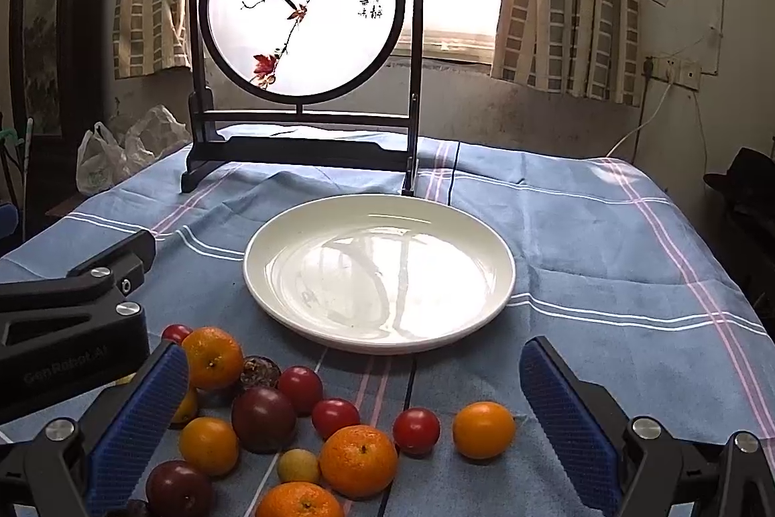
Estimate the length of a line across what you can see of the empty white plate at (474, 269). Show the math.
Physical size ~ 24.4 cm
Edges: (242, 269), (515, 279)
Size in pixels = sqrt((515 - 242)**2 + (279 - 269)**2) = 273 px
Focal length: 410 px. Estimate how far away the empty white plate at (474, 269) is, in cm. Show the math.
Depth = focal length * physical size / size in pixels = 410 * 24.4 / 273 = 36.6 cm
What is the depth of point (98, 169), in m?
1.197
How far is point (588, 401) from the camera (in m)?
0.078
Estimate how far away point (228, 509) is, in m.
0.188
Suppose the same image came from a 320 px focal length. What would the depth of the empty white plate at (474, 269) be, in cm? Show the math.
Depth = focal length * physical size / size in pixels = 320 * 24.4 / 273 = 28.6 cm
